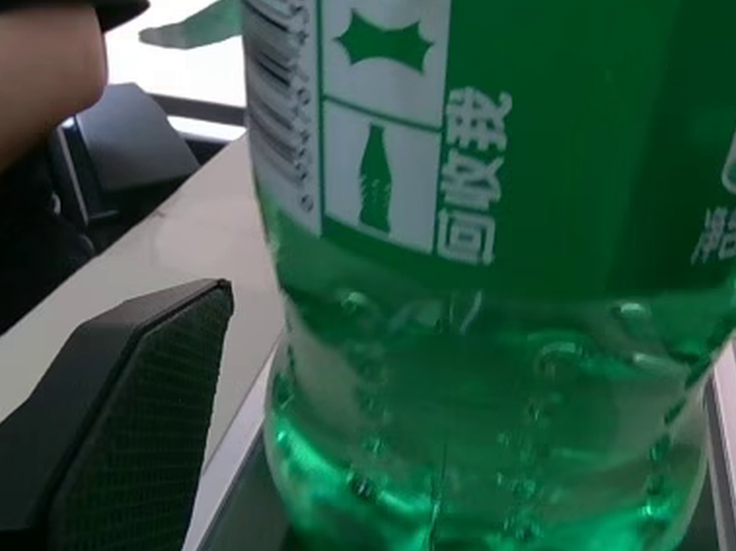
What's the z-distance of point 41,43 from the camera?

0.455 m

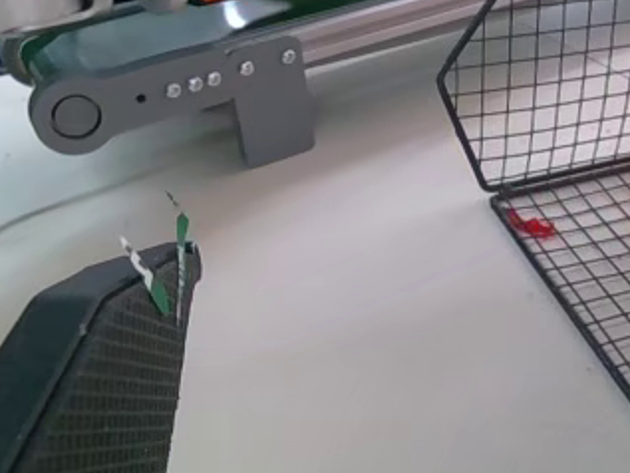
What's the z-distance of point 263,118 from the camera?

0.431 m

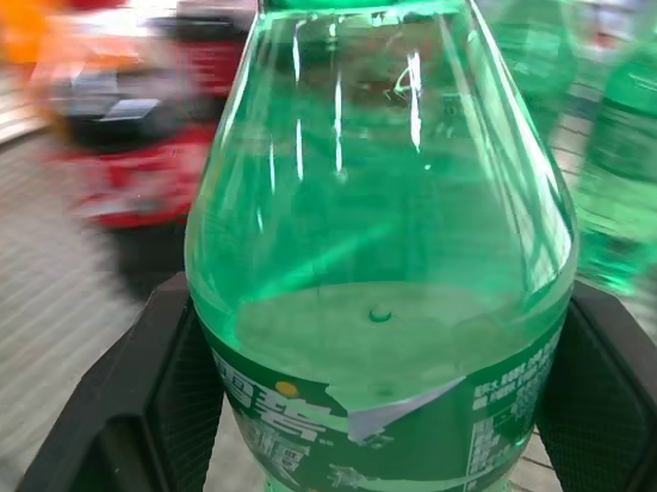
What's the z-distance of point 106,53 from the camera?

0.175 m

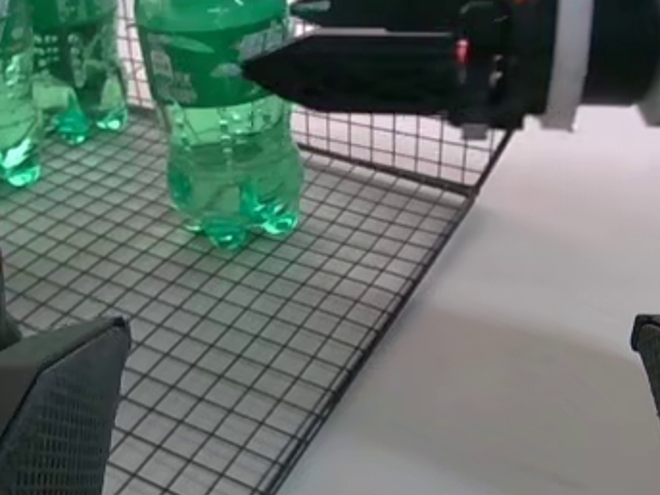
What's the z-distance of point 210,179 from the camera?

0.325 m

